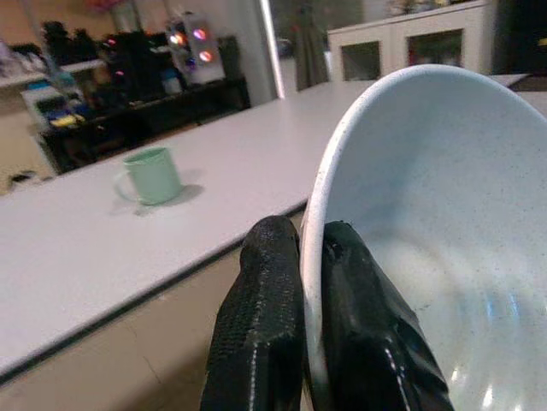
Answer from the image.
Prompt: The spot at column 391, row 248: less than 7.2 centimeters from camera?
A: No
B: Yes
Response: A

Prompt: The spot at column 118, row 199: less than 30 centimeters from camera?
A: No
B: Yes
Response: A

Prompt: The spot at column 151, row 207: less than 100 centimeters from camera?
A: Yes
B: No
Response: A

